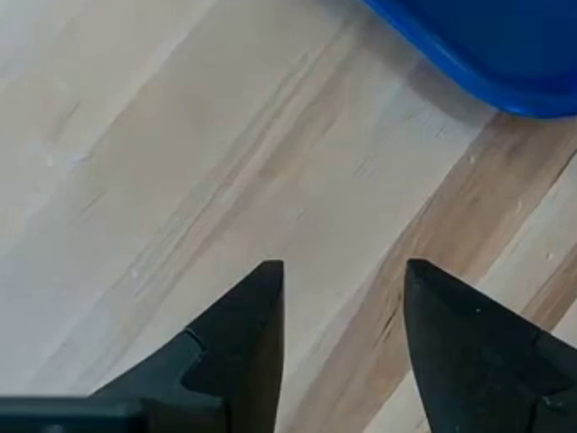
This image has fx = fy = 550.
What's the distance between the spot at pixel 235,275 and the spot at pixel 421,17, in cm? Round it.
15
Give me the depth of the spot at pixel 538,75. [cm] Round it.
26
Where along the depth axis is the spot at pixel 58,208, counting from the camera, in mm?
247
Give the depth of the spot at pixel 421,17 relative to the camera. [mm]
250
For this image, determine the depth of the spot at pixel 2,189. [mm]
245
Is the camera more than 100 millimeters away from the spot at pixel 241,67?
Yes.
